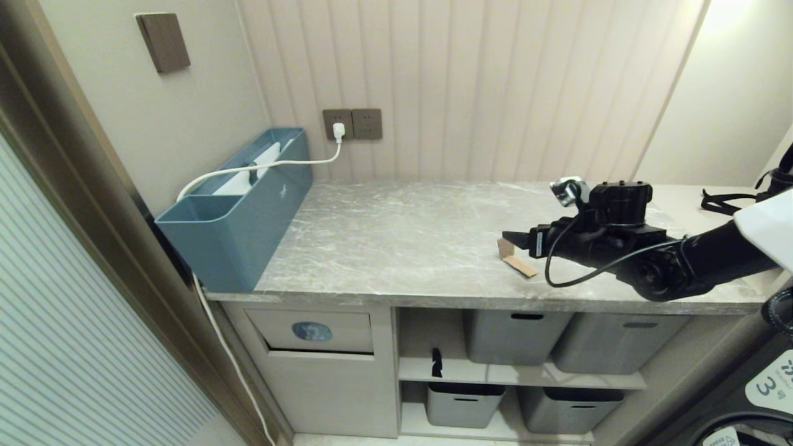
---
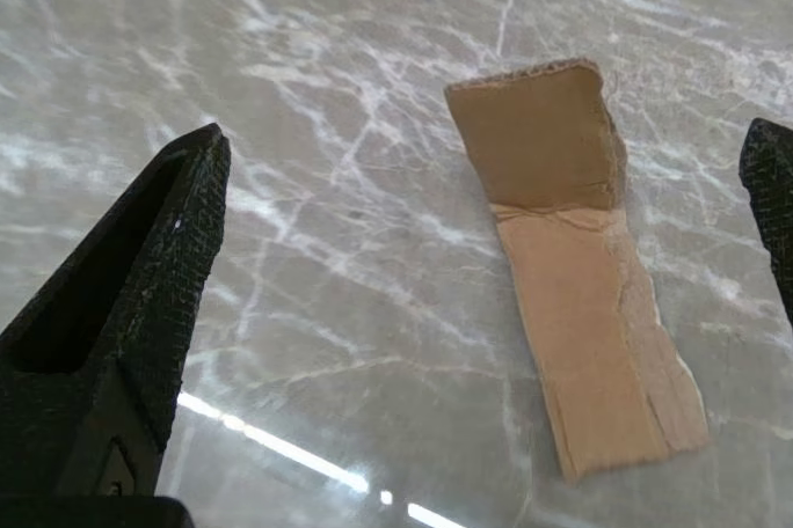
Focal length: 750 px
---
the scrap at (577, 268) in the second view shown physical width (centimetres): 4.0
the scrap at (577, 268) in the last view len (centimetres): 11.4
